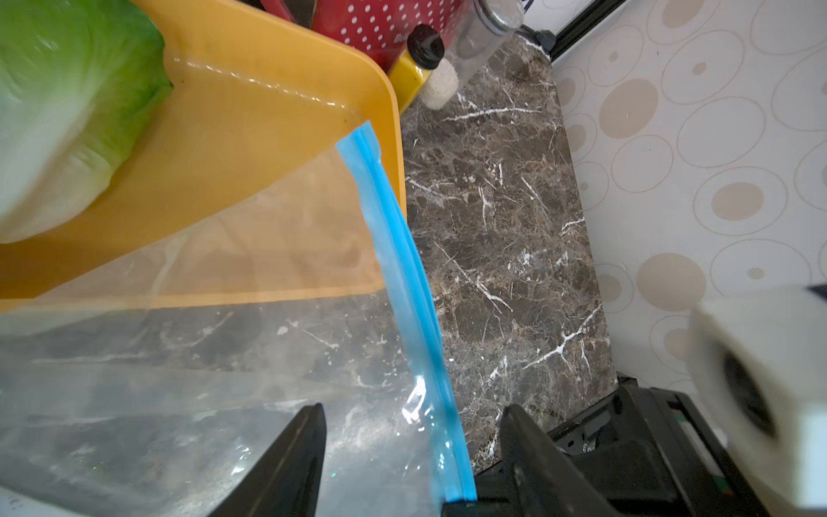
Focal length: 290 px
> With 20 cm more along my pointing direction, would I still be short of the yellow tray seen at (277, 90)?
Yep
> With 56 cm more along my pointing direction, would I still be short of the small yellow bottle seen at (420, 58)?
Nope
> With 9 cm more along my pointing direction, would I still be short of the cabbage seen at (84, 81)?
Yep
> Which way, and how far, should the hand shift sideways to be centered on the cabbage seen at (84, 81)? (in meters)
0.216 m to the left to line up with the cabbage seen at (84, 81).
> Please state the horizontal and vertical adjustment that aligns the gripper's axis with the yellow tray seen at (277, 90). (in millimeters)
The alignment correction needed for the yellow tray seen at (277, 90) in the tool frame is 152 mm to the left and 99 mm up.
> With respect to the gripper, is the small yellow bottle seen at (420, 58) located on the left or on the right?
Right, judging by the image.
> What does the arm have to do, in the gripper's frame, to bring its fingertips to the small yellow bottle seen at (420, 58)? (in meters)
The fingertips will meet the small yellow bottle seen at (420, 58) after a gripper-frame move of 0.012 m to the right, 0.129 m up and 0.322 m forward.
